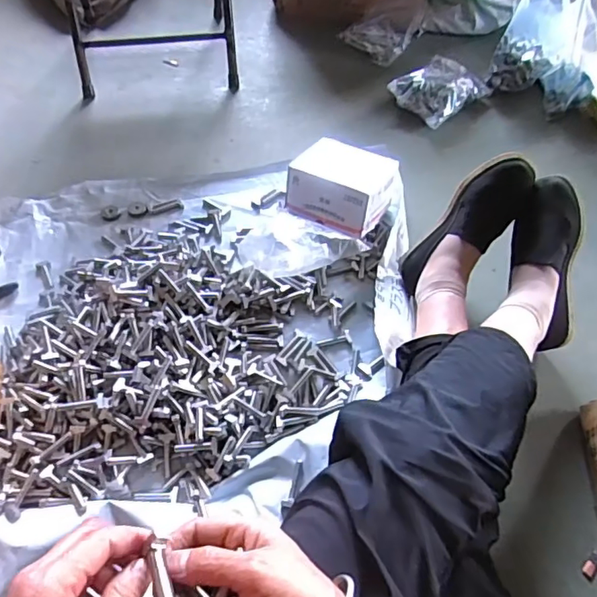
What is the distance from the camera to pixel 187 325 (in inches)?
28.79

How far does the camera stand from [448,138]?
1.067 meters

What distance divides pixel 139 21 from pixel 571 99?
3.380ft

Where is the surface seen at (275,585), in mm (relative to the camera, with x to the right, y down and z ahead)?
(-13, 159, 288)

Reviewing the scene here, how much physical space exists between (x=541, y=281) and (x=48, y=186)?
85.4 cm

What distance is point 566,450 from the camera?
2.286 ft

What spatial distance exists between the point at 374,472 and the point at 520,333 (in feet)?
1.174

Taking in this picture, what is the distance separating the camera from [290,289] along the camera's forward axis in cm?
79.8

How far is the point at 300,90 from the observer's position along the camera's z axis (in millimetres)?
1144

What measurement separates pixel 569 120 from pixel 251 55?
0.729 m

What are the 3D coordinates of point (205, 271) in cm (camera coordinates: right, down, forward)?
(-14.2, -4.0, 79.6)

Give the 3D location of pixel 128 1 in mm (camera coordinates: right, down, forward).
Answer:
(-436, -763, 1342)

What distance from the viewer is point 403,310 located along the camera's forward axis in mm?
786

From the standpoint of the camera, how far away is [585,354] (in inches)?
31.91

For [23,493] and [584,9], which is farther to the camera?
[584,9]

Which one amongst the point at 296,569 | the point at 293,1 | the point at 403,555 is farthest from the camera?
the point at 293,1

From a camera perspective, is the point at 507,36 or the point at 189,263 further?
the point at 507,36

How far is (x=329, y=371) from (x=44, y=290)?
0.464 m

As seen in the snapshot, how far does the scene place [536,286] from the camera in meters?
0.691

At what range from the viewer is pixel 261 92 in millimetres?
1135

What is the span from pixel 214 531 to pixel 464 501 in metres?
0.198

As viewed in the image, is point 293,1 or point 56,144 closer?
point 56,144

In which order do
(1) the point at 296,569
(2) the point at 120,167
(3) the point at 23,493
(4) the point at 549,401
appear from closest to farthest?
(1) the point at 296,569, (3) the point at 23,493, (4) the point at 549,401, (2) the point at 120,167
